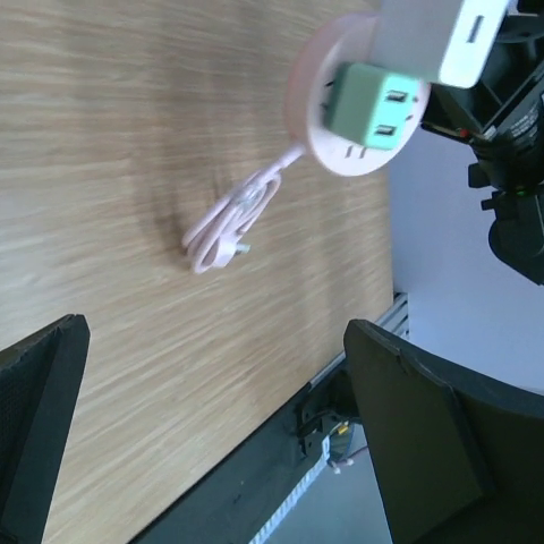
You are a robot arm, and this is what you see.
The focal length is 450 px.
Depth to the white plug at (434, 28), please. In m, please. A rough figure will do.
0.23 meters
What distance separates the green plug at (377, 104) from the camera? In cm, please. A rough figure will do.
24 centimeters
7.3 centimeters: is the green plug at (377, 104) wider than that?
no
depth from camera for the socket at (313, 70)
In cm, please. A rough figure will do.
26 centimeters
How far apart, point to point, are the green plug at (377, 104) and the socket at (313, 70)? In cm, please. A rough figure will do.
5 centimeters
